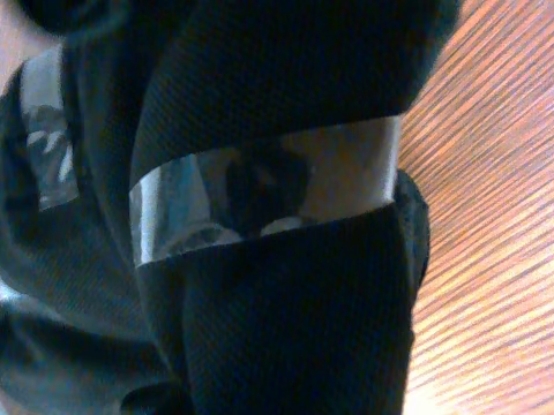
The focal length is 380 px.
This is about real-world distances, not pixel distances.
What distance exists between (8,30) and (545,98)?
0.672 ft

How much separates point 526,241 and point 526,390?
0.038 m

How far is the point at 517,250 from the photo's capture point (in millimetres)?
88

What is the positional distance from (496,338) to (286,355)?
63mm

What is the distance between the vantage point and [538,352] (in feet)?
0.301

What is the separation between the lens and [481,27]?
0.080 metres

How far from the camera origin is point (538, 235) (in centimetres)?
8.5

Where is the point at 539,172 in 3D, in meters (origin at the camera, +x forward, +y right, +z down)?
(0.082, 0.055, -0.007)

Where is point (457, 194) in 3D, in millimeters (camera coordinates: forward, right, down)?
(91, 42, -3)

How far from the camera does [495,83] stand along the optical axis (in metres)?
0.082

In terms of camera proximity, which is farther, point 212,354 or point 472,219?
point 472,219

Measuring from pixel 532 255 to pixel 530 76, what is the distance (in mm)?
38

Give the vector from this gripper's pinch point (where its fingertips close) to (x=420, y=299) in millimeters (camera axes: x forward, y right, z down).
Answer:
(7, 46, -10)

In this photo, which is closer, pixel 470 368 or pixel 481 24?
pixel 481 24

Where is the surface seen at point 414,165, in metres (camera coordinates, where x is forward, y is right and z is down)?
(0.094, 0.033, -0.010)

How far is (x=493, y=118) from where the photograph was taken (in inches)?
3.29

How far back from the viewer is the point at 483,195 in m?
0.089

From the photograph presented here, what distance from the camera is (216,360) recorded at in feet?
0.207

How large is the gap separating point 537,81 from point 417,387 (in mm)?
83

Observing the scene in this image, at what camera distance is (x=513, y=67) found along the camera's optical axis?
80 millimetres

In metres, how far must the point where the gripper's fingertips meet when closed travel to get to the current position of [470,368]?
0.058
